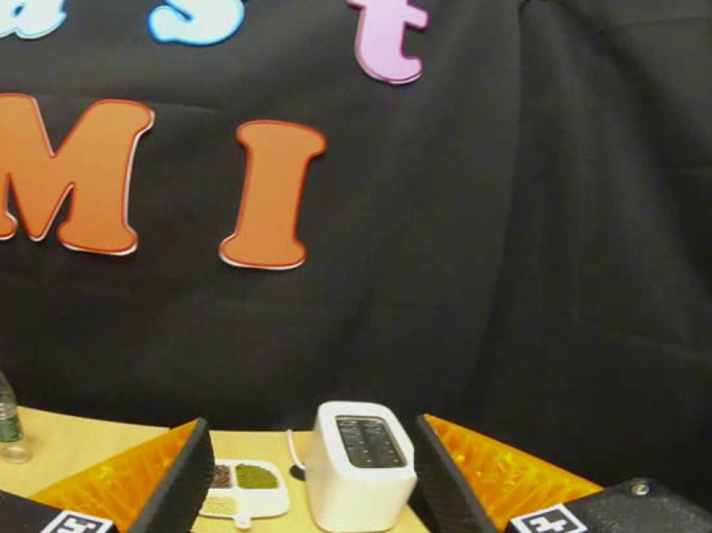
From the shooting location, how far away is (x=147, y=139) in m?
0.640

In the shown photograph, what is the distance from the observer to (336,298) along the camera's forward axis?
2.818ft

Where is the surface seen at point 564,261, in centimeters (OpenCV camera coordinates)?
(45.1, -0.5, 82.2)

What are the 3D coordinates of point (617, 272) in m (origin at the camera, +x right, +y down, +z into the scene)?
(0.515, 0.021, 0.703)

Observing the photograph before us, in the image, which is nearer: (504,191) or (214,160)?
(214,160)

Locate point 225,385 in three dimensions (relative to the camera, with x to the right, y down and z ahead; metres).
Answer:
(-0.273, 0.295, 0.833)

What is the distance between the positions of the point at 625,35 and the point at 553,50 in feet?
0.697

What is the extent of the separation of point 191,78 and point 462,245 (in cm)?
70.2

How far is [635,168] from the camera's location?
658mm

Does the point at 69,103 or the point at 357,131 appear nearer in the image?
the point at 69,103

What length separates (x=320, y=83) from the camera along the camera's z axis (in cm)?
73.2

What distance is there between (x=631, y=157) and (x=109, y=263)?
1026 millimetres

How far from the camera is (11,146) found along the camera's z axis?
0.535m

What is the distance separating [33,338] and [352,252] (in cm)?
70.3

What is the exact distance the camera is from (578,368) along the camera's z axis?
2.508ft

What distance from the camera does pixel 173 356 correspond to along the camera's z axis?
2.553 feet

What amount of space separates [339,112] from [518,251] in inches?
21.39

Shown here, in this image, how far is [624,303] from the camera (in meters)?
0.683

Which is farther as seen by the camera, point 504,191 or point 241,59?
point 504,191

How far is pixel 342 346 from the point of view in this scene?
0.900 m

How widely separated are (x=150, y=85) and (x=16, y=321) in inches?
23.60
